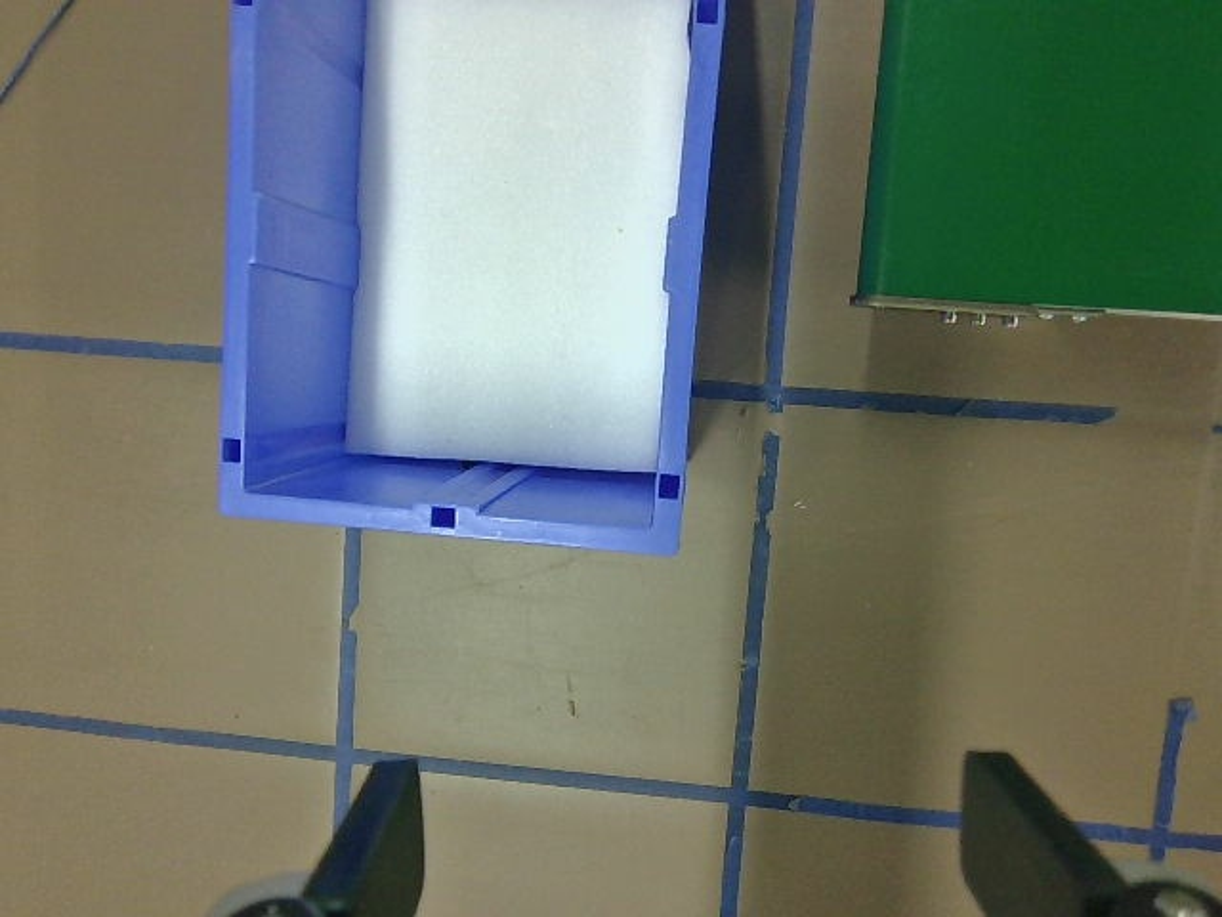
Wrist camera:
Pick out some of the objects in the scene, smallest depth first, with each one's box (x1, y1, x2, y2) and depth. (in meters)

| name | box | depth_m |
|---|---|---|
| blue plastic bin | [220, 0, 726, 554] | 0.403 |
| green box | [855, 0, 1222, 317] | 0.404 |
| white foam sheet | [348, 0, 689, 470] | 0.465 |

